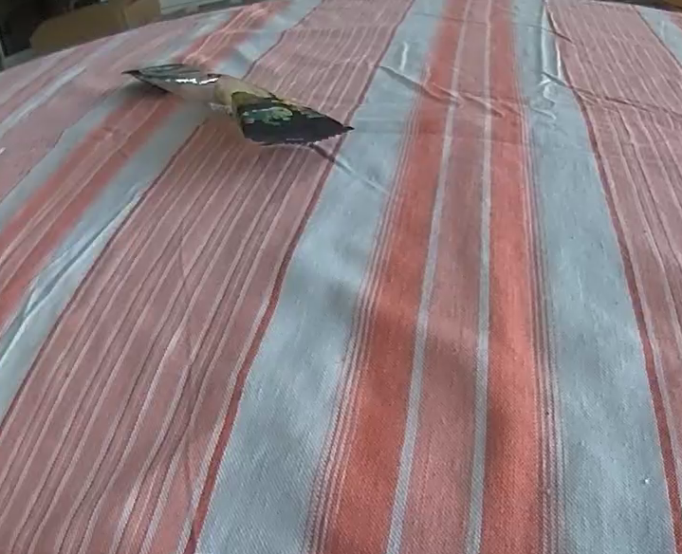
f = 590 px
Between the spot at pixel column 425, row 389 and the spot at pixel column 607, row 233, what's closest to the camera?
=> the spot at pixel column 425, row 389
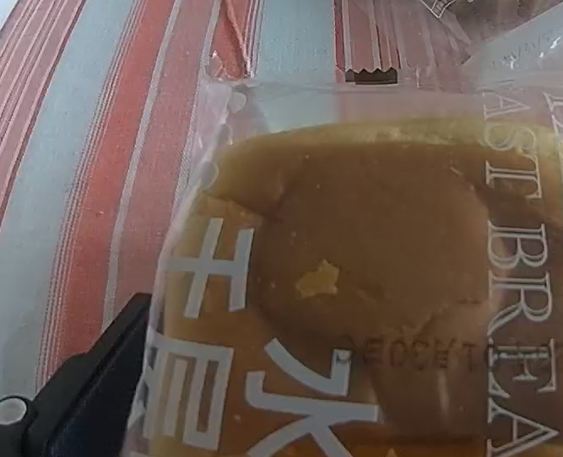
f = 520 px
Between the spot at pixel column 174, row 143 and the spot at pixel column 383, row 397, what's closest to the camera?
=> the spot at pixel column 383, row 397
